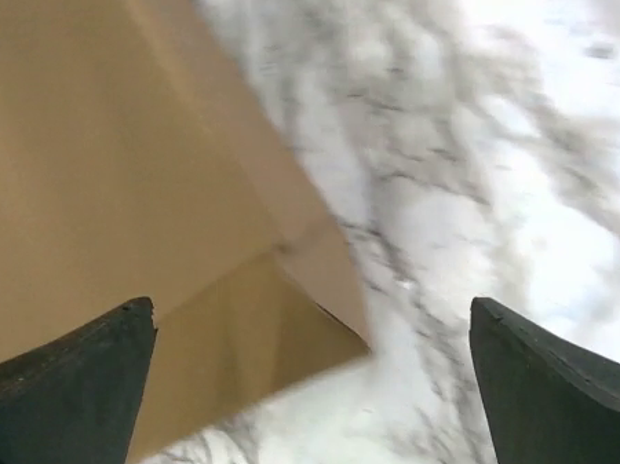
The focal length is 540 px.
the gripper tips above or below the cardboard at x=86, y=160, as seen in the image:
Below.
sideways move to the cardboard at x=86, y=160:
4.4 inches to the left.
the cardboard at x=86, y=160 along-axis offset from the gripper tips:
4.6 inches.
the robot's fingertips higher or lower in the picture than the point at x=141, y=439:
Higher.
